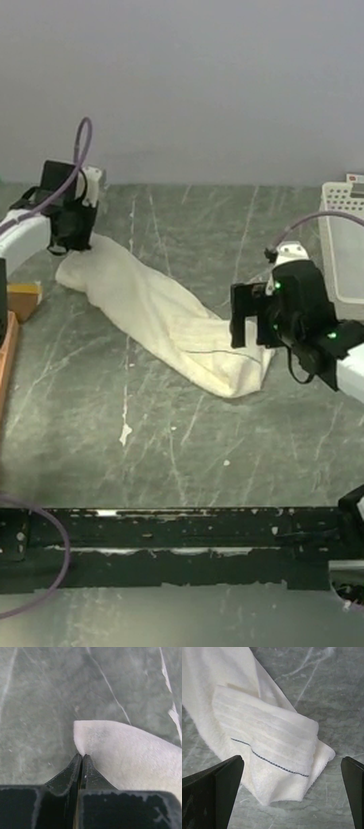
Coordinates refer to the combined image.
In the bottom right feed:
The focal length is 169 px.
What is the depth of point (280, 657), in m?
0.263
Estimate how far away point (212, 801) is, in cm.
9.8
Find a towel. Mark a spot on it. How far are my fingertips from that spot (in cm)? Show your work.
Where the fingertips would meet: at (291, 760), depth ≈ 14.9 cm
Towel: at (262, 738), depth ≈ 22.0 cm
Forward = object depth − fingertip depth = 22.0 − 14.9 = 7.1 cm
Right of the fingertips ≈ -4.1 cm
Down from the fingertips ≈ -2.0 cm
Distance = √(forward² + right² + down²) = √(7.1² + (-4.1)² + (-2.0)²) = 8.4 cm
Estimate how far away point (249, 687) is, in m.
0.267
